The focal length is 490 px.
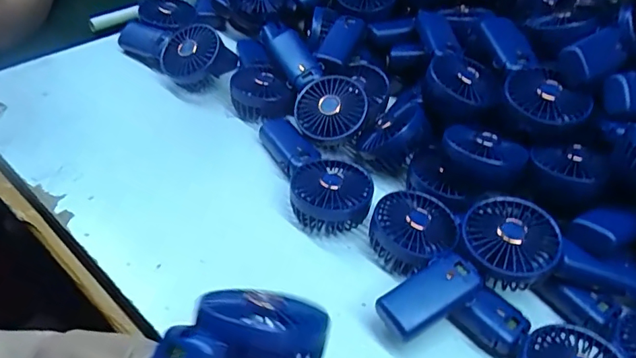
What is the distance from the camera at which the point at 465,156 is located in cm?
49.8

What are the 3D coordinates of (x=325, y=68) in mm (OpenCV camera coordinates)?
(9, -144, 637)

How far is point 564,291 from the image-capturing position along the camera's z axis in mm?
468

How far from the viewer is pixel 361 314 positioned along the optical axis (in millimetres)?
460

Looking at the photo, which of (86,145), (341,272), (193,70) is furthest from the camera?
(193,70)

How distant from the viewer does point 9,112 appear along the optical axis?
62.2 centimetres

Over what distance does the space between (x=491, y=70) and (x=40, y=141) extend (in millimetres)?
543

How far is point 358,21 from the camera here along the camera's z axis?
2.250 ft

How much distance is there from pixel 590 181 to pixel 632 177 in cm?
3.6

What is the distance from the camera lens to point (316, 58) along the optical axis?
25.01 inches

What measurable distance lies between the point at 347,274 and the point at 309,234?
6.1cm

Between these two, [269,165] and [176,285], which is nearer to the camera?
[176,285]

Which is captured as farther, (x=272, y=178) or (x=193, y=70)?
(x=193, y=70)

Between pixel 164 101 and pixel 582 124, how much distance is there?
0.507 metres

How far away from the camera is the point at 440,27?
0.649 meters

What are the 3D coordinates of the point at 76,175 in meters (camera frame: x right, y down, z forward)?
(-0.269, -0.003, 0.546)

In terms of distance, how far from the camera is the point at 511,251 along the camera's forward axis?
1.481 feet

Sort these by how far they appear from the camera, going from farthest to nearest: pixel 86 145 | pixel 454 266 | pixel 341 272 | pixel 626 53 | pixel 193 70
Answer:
pixel 193 70 → pixel 86 145 → pixel 626 53 → pixel 341 272 → pixel 454 266

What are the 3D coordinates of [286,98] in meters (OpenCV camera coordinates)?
(-0.040, -0.102, 0.620)

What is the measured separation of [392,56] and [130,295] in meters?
0.459

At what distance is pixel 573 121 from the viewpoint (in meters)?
0.493

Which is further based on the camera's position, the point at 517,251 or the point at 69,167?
the point at 69,167

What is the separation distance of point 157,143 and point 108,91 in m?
0.130
